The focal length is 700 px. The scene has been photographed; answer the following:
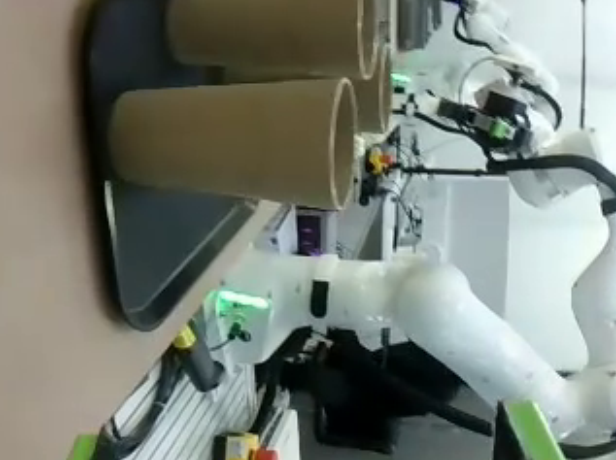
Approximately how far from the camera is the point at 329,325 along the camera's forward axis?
3.531ft

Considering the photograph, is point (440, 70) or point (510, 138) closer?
point (510, 138)

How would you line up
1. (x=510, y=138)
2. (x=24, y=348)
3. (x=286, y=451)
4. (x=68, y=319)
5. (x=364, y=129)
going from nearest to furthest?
(x=24, y=348), (x=68, y=319), (x=364, y=129), (x=510, y=138), (x=286, y=451)

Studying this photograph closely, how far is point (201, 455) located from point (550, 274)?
9.892 ft

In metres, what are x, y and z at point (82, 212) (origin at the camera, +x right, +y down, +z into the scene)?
(-0.146, -0.010, 0.443)

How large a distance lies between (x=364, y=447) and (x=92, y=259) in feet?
9.923

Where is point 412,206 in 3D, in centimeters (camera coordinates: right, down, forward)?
(41.7, -9.0, 279.5)

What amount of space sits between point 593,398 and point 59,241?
2.881ft

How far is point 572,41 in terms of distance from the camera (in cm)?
317.4

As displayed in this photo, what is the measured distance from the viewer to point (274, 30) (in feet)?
1.649

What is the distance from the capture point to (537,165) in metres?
1.069

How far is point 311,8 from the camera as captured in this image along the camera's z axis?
49.0 cm

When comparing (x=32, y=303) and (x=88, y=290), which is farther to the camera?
(x=88, y=290)

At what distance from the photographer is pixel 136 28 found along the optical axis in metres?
0.485

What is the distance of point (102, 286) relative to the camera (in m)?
0.476

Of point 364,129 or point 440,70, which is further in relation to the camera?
point 440,70

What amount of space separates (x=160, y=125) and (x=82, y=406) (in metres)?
0.196

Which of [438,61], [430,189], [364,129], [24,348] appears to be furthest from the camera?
[438,61]

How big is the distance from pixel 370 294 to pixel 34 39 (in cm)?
75.8

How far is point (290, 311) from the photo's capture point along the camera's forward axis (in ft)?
3.517

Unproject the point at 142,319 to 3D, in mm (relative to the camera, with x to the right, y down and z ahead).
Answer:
(-122, 67, 514)

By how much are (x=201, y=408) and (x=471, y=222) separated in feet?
5.786

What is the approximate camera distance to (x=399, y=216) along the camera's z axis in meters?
2.781
